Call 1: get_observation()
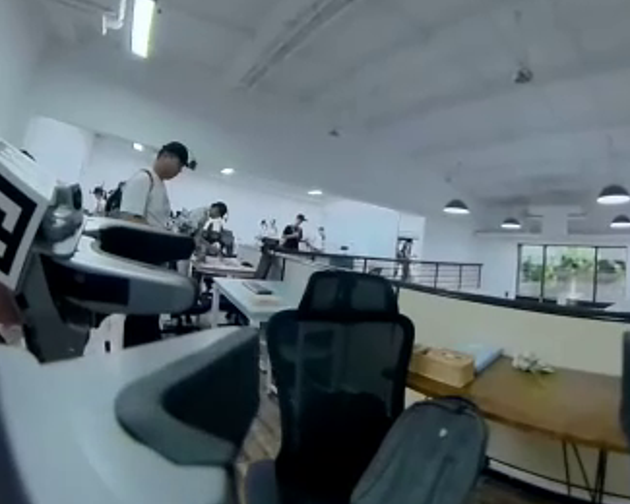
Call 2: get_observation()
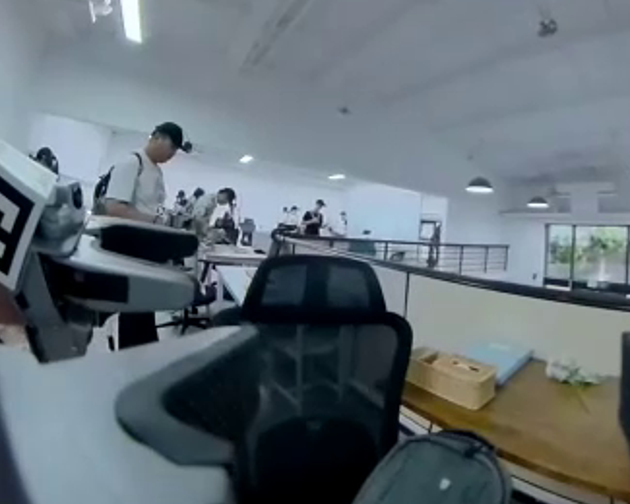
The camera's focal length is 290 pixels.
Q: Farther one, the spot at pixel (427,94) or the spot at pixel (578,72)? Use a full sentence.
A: Comparing the spot at pixel (427,94) with the spot at pixel (578,72), the object at greater depth is the spot at pixel (427,94).
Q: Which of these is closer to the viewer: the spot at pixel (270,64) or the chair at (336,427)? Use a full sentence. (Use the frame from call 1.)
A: When the spot at pixel (270,64) and the chair at (336,427) are compared by distance to the camera, the closer is the chair at (336,427).
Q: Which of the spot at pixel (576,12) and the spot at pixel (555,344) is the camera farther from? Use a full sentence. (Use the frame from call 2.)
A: Of the spot at pixel (576,12) and the spot at pixel (555,344), the camera is farther from the spot at pixel (576,12).
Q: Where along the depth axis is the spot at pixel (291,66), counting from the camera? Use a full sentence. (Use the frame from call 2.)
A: The camera sees the spot at pixel (291,66) at a depth of 422 cm.
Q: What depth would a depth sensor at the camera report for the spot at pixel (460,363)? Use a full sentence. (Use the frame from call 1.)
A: Along the camera's viewing axis, the spot at pixel (460,363) is 106 cm out.
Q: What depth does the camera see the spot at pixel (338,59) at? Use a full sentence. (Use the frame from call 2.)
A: Seen from the camera, the spot at pixel (338,59) lies at a depth of 375 cm.
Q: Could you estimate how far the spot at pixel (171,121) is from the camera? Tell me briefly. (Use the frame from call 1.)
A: The depth of the spot at pixel (171,121) is 421 cm.
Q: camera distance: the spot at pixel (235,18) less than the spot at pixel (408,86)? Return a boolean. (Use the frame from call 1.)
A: True
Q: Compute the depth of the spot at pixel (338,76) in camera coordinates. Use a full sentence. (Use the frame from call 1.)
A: The spot at pixel (338,76) is at a depth of 388 cm.
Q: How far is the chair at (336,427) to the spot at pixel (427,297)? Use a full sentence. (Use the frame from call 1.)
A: The real-world distance between the chair at (336,427) and the spot at pixel (427,297) is approximately 108 cm.
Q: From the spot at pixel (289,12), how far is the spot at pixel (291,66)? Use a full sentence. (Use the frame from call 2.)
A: The actual distance between the spot at pixel (289,12) and the spot at pixel (291,66) is close to 165 cm.
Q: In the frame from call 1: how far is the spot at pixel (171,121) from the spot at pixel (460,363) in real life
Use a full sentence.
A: Measured point to point, the spot at pixel (460,363) and the spot at pixel (171,121) are 475 cm apart.
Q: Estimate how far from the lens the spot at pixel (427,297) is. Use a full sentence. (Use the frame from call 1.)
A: Relative to the camera, the spot at pixel (427,297) sits at a depth of 181 cm.
